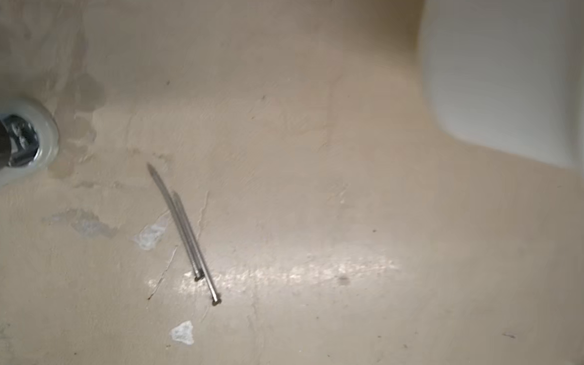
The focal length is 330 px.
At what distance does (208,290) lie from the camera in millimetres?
212

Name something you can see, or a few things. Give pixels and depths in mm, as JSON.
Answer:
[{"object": "desktop", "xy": [302, 77], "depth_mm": 201}]

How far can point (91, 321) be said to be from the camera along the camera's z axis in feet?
0.646

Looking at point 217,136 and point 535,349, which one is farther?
point 535,349

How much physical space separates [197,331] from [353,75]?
0.183 meters

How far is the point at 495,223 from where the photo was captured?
10.03 inches

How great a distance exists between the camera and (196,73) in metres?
0.186

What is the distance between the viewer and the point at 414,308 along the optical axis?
25.4 centimetres

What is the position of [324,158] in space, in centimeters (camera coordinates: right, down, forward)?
(1.9, -1.3, 21.4)

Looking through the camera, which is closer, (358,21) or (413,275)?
(358,21)

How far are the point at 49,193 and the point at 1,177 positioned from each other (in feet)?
0.079

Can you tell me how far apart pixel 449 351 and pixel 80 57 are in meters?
0.316

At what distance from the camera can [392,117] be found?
219 mm

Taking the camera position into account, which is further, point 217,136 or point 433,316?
point 433,316

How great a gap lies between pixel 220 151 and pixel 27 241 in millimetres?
126

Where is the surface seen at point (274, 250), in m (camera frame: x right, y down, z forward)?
(-0.013, 0.042, 0.218)

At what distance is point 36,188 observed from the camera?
17.6 centimetres

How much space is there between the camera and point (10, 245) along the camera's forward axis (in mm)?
177
